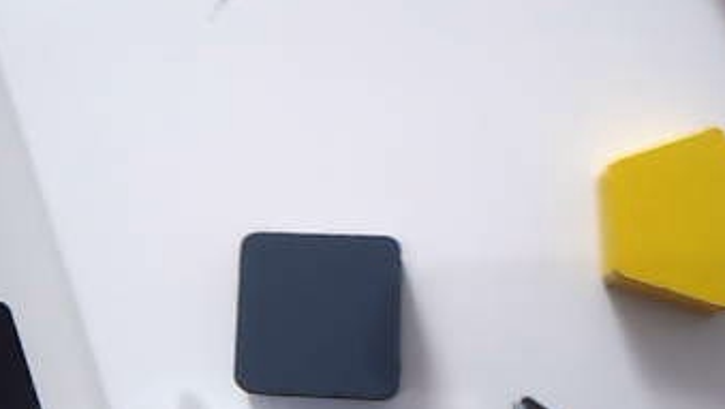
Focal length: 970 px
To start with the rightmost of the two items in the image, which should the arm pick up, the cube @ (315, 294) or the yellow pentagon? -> the yellow pentagon
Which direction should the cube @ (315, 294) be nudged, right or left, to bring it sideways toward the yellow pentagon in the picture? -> right
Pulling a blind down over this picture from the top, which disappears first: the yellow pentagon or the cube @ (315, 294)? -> the yellow pentagon
